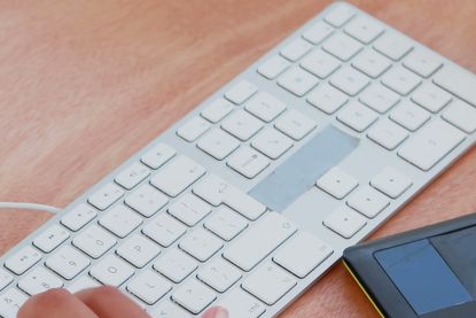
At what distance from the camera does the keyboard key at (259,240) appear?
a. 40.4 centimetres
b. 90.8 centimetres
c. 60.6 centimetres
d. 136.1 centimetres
b

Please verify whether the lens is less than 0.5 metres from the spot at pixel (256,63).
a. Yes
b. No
b

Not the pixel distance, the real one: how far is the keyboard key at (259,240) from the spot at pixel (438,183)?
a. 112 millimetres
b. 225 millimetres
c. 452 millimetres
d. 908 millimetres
a

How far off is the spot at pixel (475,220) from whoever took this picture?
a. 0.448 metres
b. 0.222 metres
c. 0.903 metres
c

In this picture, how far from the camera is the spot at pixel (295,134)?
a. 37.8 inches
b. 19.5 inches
a

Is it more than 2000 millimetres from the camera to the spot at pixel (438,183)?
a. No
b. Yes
a

